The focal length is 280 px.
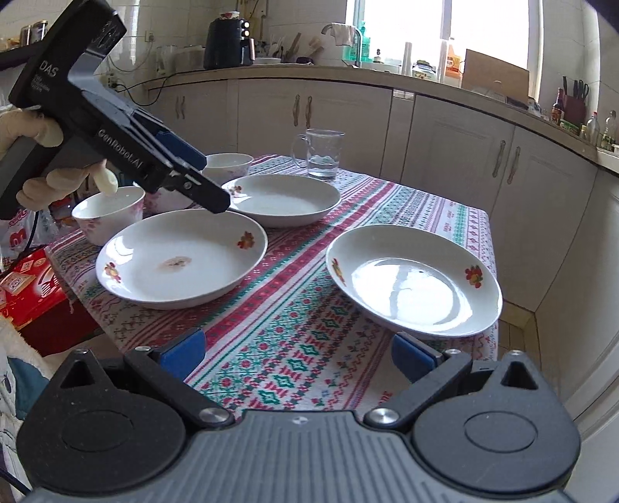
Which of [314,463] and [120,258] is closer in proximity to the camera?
[314,463]

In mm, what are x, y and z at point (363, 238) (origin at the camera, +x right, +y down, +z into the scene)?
(73, -33, 328)

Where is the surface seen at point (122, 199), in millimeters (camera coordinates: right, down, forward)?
(-265, -101, 367)

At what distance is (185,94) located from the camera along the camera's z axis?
1387 millimetres

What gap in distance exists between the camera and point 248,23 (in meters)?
1.115

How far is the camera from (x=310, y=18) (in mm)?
1246

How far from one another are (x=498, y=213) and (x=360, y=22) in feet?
4.266

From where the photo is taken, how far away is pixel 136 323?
0.226 meters

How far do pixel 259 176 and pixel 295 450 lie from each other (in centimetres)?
47.9

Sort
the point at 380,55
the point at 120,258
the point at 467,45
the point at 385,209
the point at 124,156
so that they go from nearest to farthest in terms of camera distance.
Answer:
the point at 124,156 → the point at 120,258 → the point at 385,209 → the point at 467,45 → the point at 380,55

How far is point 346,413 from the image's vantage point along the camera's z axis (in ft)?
0.190

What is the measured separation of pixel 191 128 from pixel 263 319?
162.9 centimetres

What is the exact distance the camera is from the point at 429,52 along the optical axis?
1.051m

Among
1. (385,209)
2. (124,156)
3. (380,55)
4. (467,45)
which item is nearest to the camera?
(124,156)

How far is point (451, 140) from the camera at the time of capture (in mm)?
869

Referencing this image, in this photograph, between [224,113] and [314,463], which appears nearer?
[314,463]

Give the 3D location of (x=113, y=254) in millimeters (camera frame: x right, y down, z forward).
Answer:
(-207, -13, 275)

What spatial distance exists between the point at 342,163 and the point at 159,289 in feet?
3.428

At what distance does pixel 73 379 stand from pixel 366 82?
114.1 cm

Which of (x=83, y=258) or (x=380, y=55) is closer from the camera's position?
(x=83, y=258)

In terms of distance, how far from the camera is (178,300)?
209 millimetres

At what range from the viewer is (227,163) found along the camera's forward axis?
1.742 ft

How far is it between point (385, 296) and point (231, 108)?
138.0 centimetres
